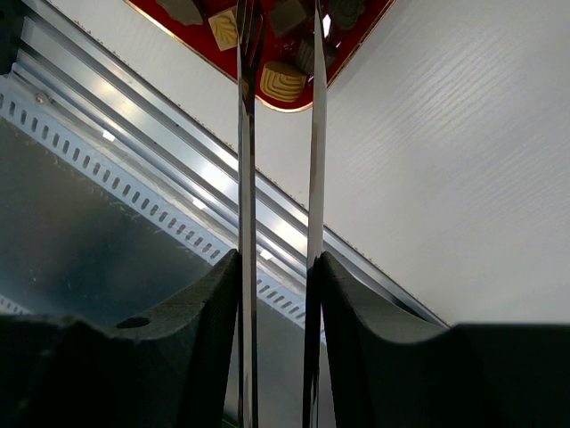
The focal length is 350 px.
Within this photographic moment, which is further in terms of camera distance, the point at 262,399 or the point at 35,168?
the point at 262,399

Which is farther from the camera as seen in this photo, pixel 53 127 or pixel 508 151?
pixel 53 127

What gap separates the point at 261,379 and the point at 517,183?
16.37 inches

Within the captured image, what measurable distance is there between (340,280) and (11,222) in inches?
18.44

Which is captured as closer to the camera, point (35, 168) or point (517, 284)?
point (517, 284)

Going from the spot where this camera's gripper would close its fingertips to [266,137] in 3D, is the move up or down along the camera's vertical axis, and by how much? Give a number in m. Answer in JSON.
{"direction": "up", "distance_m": 0.079}

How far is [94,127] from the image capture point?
12.19 inches

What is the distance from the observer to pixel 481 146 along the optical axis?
246 millimetres

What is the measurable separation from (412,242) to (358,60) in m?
0.16

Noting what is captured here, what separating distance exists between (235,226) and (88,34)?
0.20 m

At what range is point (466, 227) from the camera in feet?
0.94

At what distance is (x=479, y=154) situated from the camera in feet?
0.82

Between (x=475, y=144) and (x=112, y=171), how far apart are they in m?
0.32

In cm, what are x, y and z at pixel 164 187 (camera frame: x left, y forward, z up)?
(11.6, 33.2, 2.5)

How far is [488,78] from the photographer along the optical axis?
0.724 ft

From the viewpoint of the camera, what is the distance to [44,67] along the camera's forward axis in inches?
11.26

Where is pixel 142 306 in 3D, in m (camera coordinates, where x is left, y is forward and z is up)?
(0.193, 0.464, -0.124)

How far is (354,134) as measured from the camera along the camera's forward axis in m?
0.26

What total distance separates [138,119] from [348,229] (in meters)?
0.21

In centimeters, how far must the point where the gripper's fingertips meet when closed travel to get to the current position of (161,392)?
9.5

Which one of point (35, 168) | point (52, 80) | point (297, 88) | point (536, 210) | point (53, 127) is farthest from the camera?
point (35, 168)

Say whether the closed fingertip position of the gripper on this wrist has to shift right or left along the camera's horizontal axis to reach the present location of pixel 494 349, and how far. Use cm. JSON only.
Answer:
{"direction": "right", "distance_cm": 2.2}

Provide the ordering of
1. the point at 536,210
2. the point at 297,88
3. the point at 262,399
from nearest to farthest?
1. the point at 297,88
2. the point at 536,210
3. the point at 262,399

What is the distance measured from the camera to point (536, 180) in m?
0.25

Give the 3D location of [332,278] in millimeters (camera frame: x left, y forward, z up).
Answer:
(-14, 108, -20)

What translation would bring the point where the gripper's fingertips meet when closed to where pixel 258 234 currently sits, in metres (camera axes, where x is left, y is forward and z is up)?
(0.024, 0.191, -0.003)

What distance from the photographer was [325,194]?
0.983 feet
